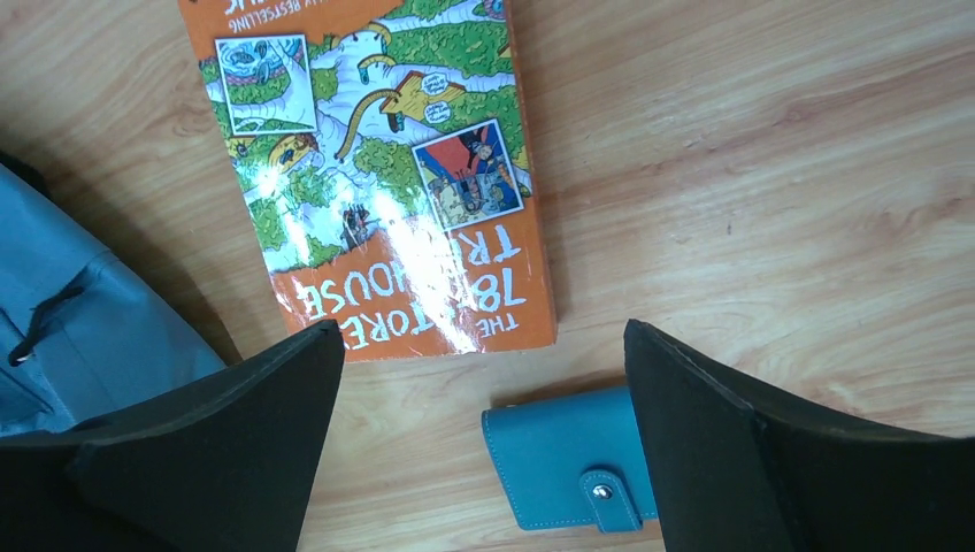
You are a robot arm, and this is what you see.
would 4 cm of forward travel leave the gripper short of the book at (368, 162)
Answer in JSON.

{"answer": true}

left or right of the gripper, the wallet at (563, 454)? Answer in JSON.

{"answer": "right"}

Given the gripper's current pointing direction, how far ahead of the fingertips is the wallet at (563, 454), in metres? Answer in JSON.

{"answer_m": 0.007}

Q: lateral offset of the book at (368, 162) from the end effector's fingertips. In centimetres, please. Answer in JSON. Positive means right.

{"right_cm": -4.4}

